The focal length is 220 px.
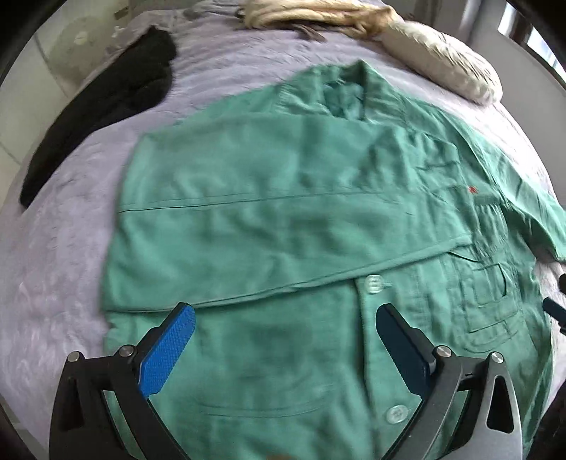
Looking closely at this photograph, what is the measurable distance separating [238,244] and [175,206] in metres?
0.07

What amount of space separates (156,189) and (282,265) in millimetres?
147

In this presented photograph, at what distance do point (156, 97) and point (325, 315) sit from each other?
1.319 feet

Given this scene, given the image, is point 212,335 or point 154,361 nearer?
point 154,361

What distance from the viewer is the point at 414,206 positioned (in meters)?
0.18

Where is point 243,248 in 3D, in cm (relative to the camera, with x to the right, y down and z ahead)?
(-3.1, 0.5, 16.9)

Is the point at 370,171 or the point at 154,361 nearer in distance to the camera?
the point at 154,361

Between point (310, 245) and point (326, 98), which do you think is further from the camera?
point (326, 98)

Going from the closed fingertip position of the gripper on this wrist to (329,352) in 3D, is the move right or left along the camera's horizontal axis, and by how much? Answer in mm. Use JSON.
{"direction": "right", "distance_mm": 34}

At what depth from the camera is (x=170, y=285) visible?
0.510ft

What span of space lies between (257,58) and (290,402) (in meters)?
0.51

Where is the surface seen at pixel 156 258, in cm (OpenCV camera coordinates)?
(-10.7, 1.4, 16.2)

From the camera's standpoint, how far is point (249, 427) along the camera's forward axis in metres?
0.11

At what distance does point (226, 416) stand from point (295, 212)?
0.17m

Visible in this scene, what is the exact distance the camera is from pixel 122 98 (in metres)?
0.24

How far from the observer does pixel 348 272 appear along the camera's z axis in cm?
16.0

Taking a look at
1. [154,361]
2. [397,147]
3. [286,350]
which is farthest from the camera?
[397,147]

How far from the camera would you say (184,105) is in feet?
0.80

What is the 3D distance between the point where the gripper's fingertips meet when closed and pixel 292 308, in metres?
0.03

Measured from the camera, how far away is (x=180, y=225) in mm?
175

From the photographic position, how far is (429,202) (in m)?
0.19

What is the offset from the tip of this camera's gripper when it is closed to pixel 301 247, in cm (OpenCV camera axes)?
(1.5, -3.0, 3.7)

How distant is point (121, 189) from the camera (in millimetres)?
188

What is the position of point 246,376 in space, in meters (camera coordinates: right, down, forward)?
(-0.027, 0.097, 0.134)

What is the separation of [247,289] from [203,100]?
0.27 m

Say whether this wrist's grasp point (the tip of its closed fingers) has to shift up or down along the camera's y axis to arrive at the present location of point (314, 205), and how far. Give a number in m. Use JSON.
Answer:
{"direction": "up", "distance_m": 0.064}

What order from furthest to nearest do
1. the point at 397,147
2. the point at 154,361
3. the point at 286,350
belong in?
1. the point at 397,147
2. the point at 286,350
3. the point at 154,361
